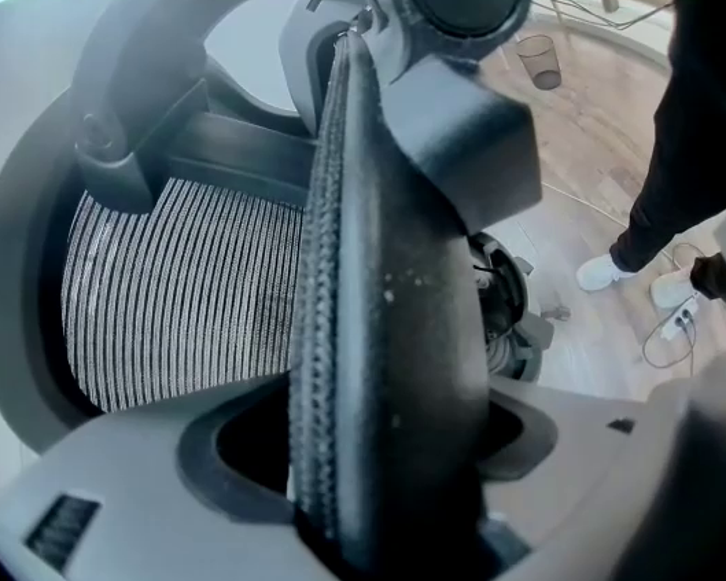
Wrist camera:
Question: depth from camera for the backrest at (373, 328)
Answer: The camera is 5.8 centimeters from the backrest at (373, 328).

Question: In this picture, how far from the camera is point (427, 217)?
Answer: Estimated at 7.4 centimeters.

Question: Okay, point (356, 429) versus point (450, 209): which one's closer to the camera?
Answer: Should be point (356, 429).

Question: I want to know how far point (382, 285) is from the camera.
Answer: 6.1 centimeters or so.

Question: Report the depth value at point (319, 111).
Answer: 13.0 centimeters.

